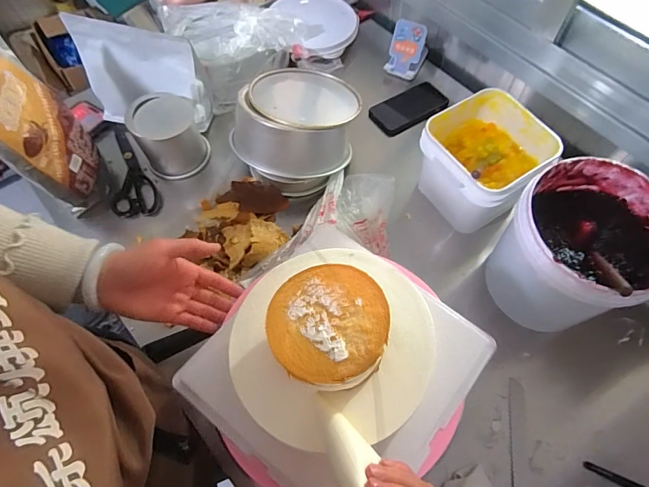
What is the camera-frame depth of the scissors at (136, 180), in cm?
71.3
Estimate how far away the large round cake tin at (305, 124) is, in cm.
67.6
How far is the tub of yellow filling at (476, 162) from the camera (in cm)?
66.4
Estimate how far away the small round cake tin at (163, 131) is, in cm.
69.0
